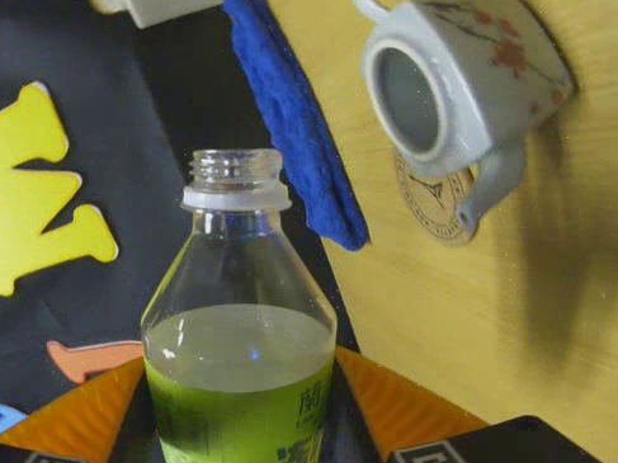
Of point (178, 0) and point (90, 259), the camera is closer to point (178, 0).
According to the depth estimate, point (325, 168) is 41.3 centimetres from the camera.
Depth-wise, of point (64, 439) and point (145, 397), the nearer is point (64, 439).
